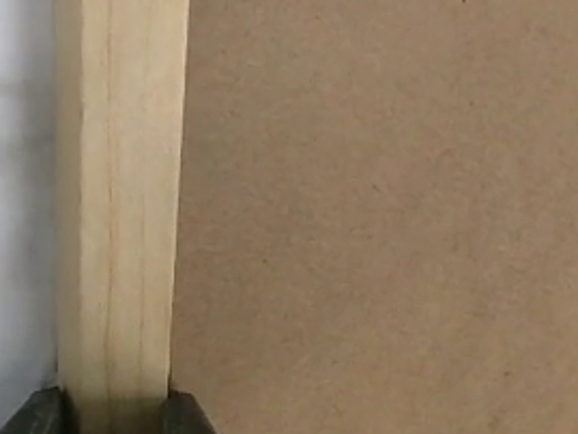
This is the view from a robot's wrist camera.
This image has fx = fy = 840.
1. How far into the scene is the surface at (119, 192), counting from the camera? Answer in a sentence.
In camera coordinates, the surface at (119, 192) has a depth of 0.125 m.
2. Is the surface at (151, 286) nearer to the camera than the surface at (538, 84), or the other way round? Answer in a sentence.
In this photo, of the surface at (538, 84) and the surface at (151, 286), the one closer to the camera is the surface at (151, 286).
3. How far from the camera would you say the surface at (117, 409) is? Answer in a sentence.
From the lens, the surface at (117, 409) is about 0.136 m away.
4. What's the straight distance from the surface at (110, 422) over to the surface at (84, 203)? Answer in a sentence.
From the surface at (110, 422) to the surface at (84, 203) it is 0.039 m.
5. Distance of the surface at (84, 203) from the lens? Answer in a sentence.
Measured from the camera, the surface at (84, 203) is 0.123 m away.
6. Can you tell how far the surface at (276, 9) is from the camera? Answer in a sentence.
The surface at (276, 9) has a depth from the camera of 0.138 m.
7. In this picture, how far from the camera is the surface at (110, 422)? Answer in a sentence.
In camera coordinates, the surface at (110, 422) has a depth of 0.136 m.
